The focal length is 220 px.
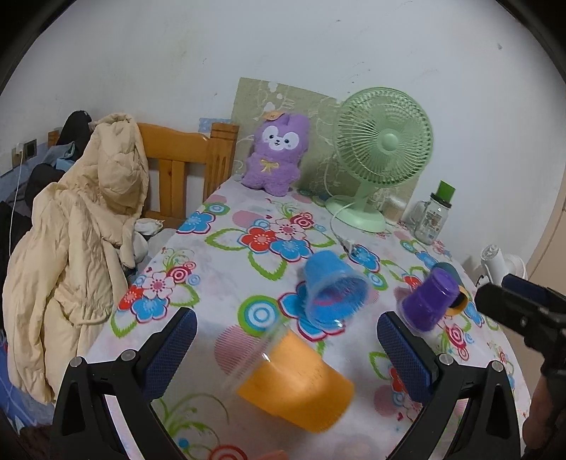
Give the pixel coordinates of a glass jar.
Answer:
(431, 215)

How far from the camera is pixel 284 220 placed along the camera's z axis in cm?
42.9

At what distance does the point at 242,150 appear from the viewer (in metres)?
0.572

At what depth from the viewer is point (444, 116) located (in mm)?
452

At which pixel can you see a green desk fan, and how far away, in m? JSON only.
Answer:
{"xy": [377, 155], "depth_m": 0.369}

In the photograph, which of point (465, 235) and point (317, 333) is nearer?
point (317, 333)

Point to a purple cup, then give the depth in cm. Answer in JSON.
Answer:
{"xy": [429, 300], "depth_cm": 23.8}

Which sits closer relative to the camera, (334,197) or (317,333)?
(317,333)

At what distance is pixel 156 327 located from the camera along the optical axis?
18.0 centimetres

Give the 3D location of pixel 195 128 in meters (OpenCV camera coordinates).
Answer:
(-0.264, -0.348, 0.533)

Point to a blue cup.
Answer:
(332, 291)

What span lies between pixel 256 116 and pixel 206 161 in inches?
7.29

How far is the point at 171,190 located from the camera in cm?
60.4

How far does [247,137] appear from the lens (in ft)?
1.810

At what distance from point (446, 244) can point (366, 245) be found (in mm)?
545

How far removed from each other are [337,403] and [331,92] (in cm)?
63.8

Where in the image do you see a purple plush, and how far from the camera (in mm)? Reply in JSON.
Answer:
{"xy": [277, 155], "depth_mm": 485}

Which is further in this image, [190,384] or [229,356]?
[229,356]

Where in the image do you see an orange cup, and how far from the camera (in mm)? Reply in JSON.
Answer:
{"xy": [298, 385], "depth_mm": 119}

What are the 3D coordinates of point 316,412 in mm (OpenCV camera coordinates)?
(21, 112, 115)

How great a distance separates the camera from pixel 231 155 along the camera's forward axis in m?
0.544

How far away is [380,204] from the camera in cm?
62.5

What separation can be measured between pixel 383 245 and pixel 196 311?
0.402 metres
